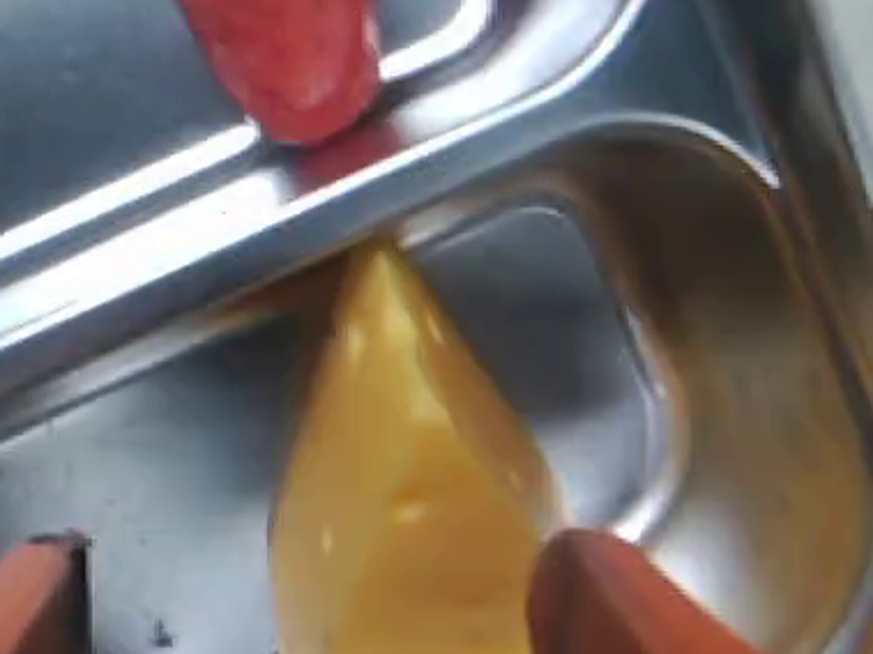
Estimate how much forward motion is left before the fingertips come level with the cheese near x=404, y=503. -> 17 mm
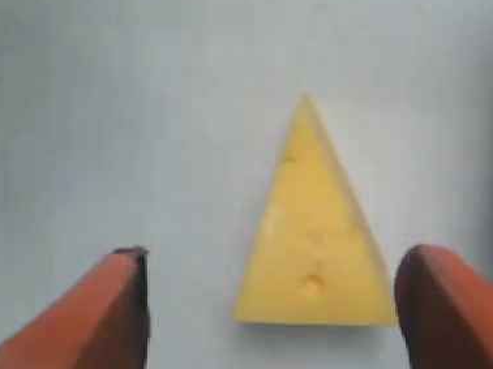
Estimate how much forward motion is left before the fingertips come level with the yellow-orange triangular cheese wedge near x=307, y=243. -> 68 mm
